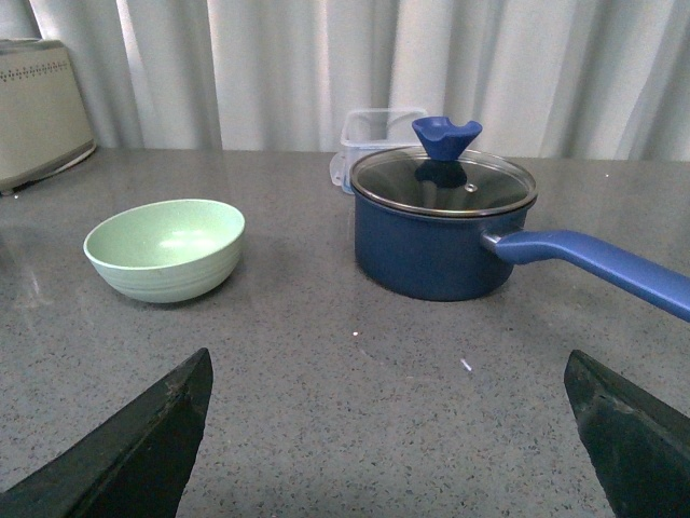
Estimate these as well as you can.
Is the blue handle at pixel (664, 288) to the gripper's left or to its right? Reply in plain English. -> For the blue handle at pixel (664, 288), it's right.
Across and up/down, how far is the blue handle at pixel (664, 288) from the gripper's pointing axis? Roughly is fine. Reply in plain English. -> It's 17 centimetres to the right and 6 centimetres down.
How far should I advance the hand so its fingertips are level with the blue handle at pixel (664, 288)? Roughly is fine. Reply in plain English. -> Still 12 centimetres.
